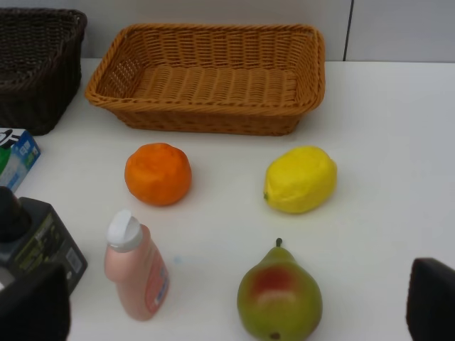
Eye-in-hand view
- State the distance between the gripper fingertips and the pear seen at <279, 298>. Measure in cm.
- 23.1 centimetres
